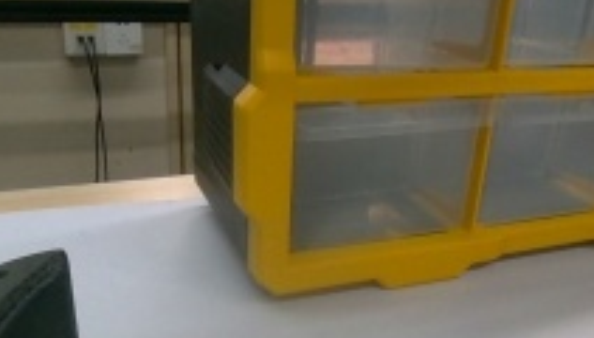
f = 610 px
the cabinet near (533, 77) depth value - 13.5 inches
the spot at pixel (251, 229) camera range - 12.3 inches
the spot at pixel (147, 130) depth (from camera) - 58.2 inches
